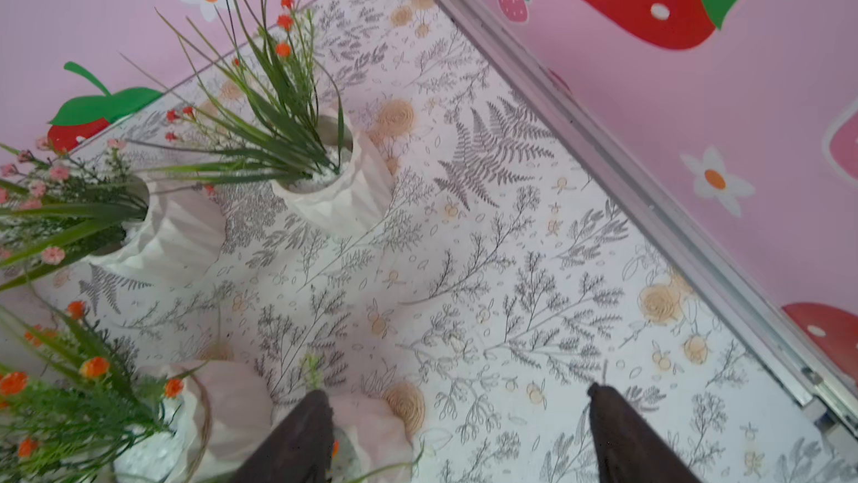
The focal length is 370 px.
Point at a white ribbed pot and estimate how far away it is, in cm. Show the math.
Location: (345, 209)
Opposite edges: (305, 219), (379, 153)
Apparent size = sqrt((379 - 305)^2 + (219 - 153)^2) = 99 px
Actual size: about 8.2 cm
Distance from the camera = focal length * actual size / apparent size = 370 * 8.2 / 99 = 30.6 cm
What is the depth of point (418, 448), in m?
0.292
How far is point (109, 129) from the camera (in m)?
0.488
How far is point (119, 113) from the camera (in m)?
0.511
